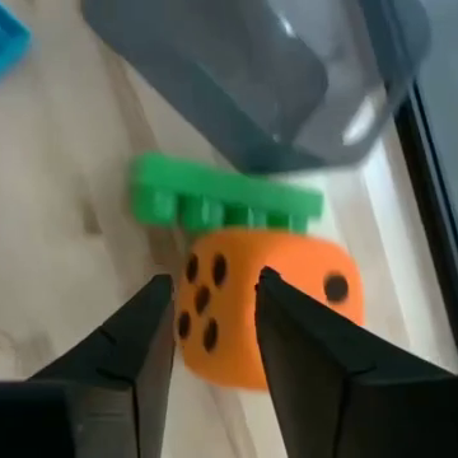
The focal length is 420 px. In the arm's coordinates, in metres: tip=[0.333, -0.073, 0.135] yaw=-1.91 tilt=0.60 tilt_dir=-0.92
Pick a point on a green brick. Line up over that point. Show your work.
Green brick: pixel (222, 202)
Where the gripper would land: (112, 287)
Offset right in the picture ~ 0.060 m
Offset up in the picture ~ 0.051 m
Picture right, in the arm's axes = (cos(yaw), sin(yaw)) = (cos(-1.91), sin(-1.91)) = (-0.333, -0.943)
Picture up, in the arm's axes = (-sin(yaw), cos(yaw)) = (0.943, -0.333)
Move = offset right * picture right + offset up * picture up = 0.060 * (-0.333, -0.943) + 0.051 * (0.943, -0.333) = (0.028, -0.074) m
Target = tip + move = (0.333, -0.073) + (0.028, -0.074) = (0.361, -0.147) m
Distance to move = sqrt(0.028**2 + (-0.074)**2) = 0.079 m
Lined up before moving (within 0.02 m)? 0.079 >= 0.02, so no
